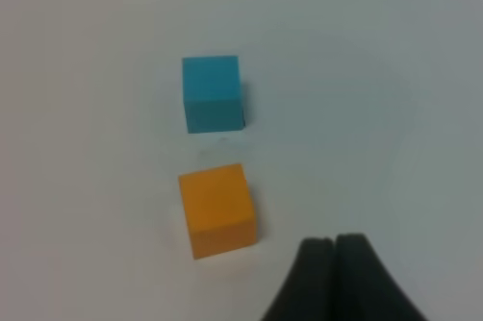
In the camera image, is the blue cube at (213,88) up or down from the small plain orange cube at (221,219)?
up
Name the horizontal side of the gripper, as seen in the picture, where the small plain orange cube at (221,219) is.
left
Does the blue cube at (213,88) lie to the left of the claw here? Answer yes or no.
yes
